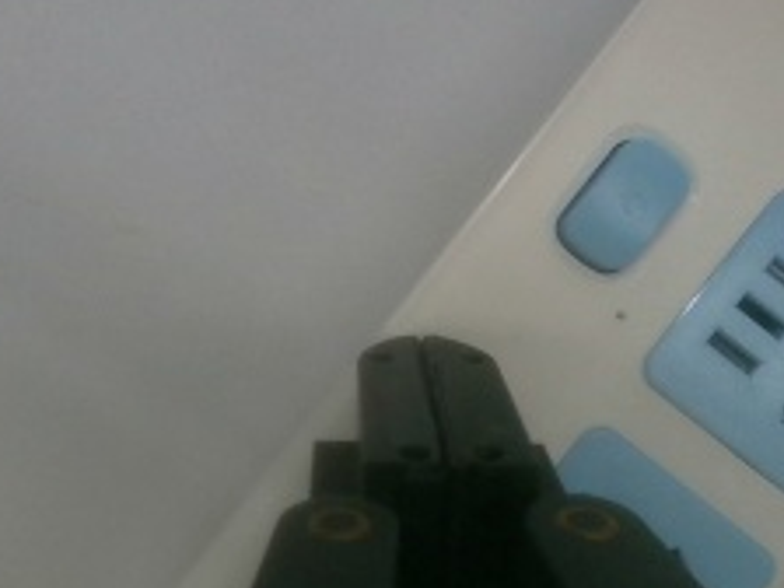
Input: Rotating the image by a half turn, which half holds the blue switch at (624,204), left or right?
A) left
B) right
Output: A
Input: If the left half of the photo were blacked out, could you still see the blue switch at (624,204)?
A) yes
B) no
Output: A
